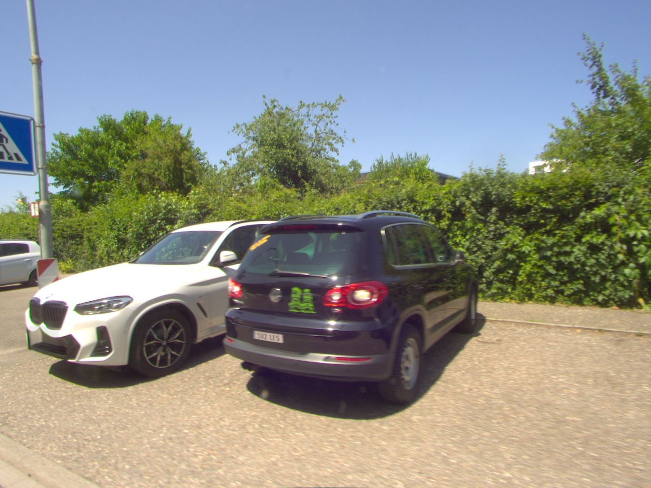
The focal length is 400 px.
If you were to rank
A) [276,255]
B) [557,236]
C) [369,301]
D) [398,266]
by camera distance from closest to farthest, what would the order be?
[369,301] < [398,266] < [276,255] < [557,236]

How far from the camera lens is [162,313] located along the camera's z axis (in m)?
4.34

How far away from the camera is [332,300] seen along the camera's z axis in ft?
9.85

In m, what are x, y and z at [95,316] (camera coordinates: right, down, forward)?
(-2.27, 0.69, 3.91)

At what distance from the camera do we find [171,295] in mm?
4447

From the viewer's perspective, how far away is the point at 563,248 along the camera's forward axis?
6.91m

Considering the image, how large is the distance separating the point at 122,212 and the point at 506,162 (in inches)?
511

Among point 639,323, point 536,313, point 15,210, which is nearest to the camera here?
point 639,323

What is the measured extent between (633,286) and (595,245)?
825 mm

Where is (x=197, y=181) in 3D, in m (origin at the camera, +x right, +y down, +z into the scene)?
(-5.92, -2.77, 18.54)

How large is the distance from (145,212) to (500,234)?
1045cm

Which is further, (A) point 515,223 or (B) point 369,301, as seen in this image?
(A) point 515,223

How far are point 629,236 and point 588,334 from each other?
2038mm

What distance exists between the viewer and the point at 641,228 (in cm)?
627

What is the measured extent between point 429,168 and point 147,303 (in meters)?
25.6

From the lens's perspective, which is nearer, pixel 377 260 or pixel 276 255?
pixel 377 260

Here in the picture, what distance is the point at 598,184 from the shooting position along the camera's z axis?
6610mm

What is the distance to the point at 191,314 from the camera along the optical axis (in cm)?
475

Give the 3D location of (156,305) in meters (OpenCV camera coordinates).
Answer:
(-1.82, 0.64, 4.26)

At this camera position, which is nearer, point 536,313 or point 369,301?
point 369,301

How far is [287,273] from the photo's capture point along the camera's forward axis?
10.7 feet

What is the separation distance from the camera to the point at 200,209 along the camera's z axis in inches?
483

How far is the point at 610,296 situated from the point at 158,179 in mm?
16595
